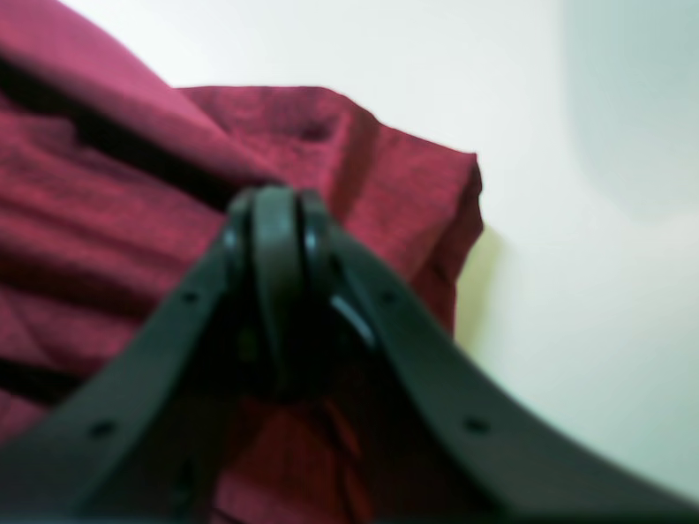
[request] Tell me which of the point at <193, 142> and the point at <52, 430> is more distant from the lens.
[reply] The point at <193, 142>
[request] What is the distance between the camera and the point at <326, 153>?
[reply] About 6.8 inches
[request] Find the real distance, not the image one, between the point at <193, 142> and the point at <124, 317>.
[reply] About 2.5 inches
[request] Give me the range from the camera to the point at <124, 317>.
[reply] About 6.1 inches
